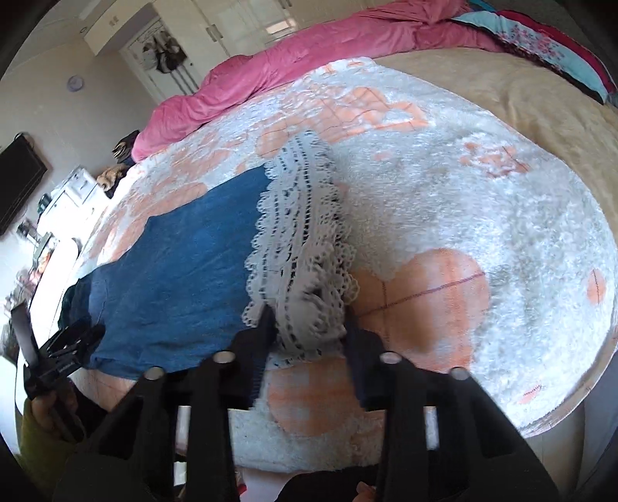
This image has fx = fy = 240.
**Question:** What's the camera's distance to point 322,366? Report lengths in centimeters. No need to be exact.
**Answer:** 11 centimeters.

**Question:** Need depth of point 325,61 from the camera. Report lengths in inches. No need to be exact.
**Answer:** 21 inches.

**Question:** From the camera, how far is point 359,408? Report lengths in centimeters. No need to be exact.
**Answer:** 10 centimeters.

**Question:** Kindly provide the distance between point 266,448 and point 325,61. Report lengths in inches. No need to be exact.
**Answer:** 32 inches.

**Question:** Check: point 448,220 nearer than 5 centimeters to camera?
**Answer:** No.

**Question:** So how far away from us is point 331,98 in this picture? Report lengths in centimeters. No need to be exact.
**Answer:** 34 centimeters.

